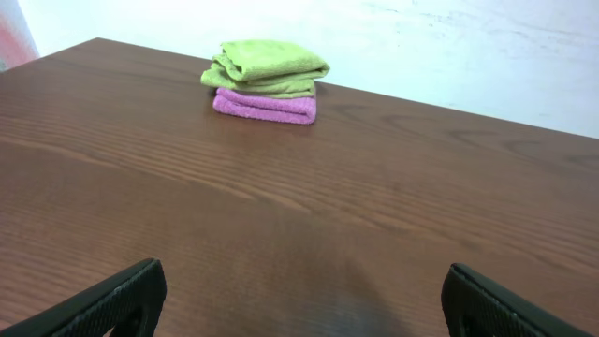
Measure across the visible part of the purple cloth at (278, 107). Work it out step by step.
Physical size ≈ 15.3 cm
Edge pixels: (213, 101), (316, 112)
Size in pixels = √((316 − 213)² + (112 − 101)²) = 104 px
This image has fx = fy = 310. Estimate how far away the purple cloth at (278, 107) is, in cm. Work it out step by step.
Distance = focal length × physical size ÷ size in pixels = 310 × 15.3 ÷ 104 = 45.6 cm
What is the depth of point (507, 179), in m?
0.420
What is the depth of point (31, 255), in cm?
24.8
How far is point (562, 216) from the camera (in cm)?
37.1
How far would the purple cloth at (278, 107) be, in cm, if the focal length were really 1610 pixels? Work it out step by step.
Distance = focal length × physical size ÷ size in pixels = 1610 × 15.3 ÷ 104 = 236.9 cm
